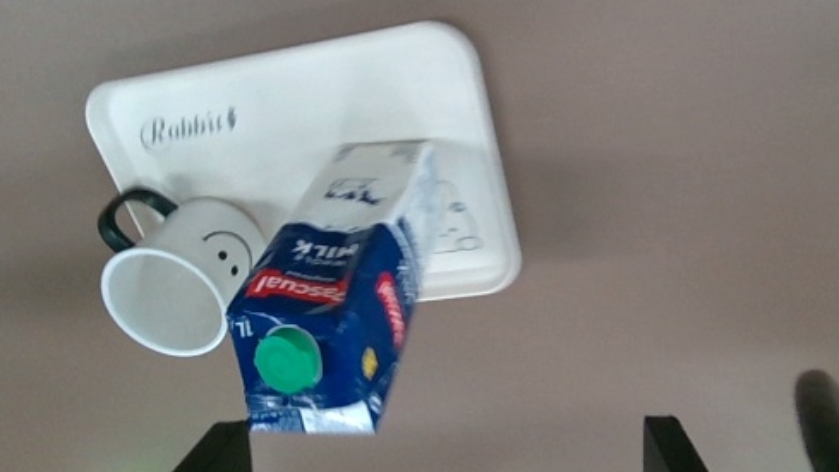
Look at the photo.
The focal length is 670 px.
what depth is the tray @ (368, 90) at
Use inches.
Roughly 18.7 inches from the viewpoint.

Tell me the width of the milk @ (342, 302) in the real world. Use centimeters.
Best guess: 9.3 centimeters.

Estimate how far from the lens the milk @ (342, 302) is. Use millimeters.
The depth is 322 millimeters.

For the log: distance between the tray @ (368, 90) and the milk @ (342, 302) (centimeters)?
roughly 19.9 centimeters

